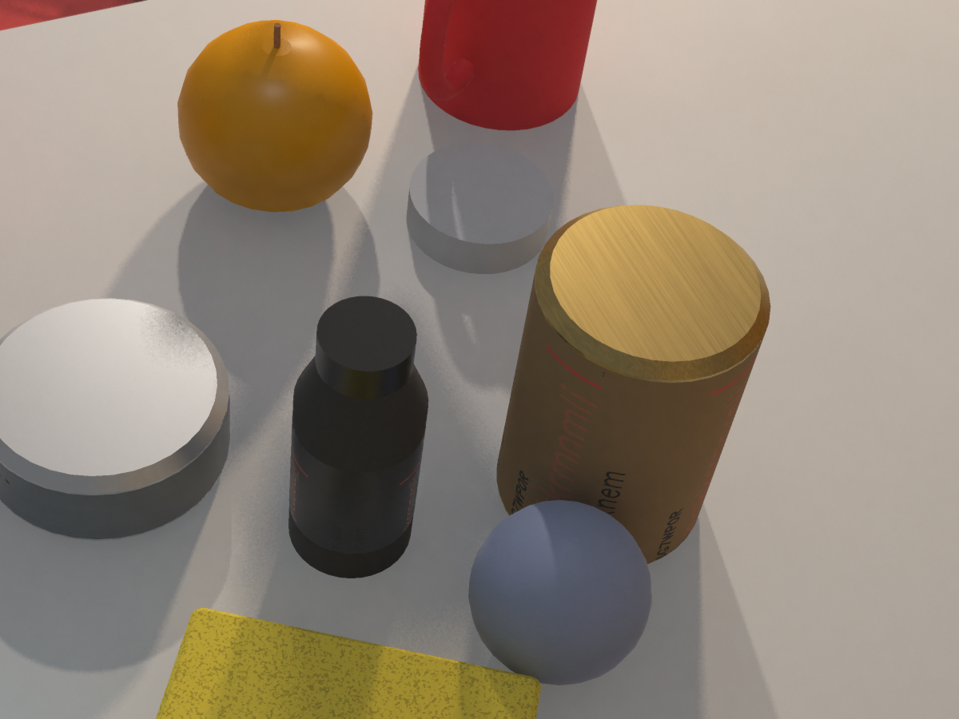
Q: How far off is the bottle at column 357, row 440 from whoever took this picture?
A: 49.9 cm
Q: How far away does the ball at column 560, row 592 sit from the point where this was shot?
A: 49.6 cm
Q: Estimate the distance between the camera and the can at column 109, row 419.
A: 54.2 cm
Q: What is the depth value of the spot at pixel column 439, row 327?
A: 63.1 cm
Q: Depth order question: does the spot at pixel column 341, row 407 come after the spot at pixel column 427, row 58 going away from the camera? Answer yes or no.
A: no
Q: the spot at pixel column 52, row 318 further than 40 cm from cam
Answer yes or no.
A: yes
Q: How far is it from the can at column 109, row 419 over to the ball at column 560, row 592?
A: 16.2 cm
